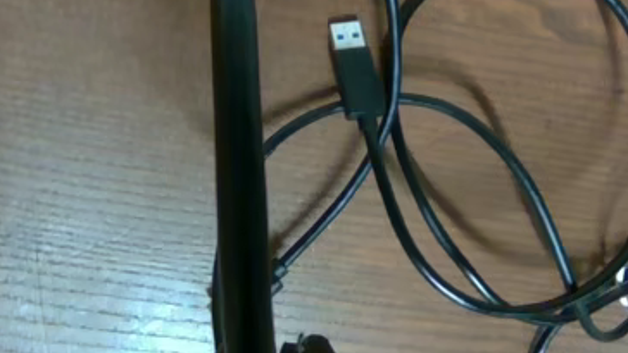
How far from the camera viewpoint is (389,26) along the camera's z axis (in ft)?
0.731

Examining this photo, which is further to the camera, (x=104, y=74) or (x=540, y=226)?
(x=540, y=226)

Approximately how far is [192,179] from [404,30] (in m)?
0.104

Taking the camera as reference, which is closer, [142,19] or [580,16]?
[142,19]

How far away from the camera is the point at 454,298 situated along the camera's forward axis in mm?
245

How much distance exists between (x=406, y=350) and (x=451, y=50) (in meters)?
0.134

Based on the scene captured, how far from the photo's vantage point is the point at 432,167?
0.801ft

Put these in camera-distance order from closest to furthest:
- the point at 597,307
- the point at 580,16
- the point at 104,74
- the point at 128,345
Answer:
the point at 104,74 < the point at 128,345 < the point at 580,16 < the point at 597,307

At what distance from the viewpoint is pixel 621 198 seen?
27.4 cm

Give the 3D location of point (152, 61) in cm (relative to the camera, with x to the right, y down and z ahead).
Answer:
(-6.0, -4.3, 20.5)

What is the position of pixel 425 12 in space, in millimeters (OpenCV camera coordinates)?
(45, -67, 230)

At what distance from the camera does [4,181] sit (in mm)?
198

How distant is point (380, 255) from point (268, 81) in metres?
0.089

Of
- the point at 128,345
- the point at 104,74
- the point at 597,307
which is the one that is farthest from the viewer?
the point at 597,307

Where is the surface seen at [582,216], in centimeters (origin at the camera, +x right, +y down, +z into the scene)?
(12.5, 1.8, 26.9)

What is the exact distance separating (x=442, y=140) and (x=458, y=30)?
0.046 m

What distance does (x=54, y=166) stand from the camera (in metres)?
0.202

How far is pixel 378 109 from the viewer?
0.224 metres

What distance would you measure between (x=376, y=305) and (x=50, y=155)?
0.148 m

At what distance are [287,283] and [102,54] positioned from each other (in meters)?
0.117

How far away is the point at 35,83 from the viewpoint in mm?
195

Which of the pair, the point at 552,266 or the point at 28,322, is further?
the point at 552,266

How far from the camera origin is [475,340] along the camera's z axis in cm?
26.6
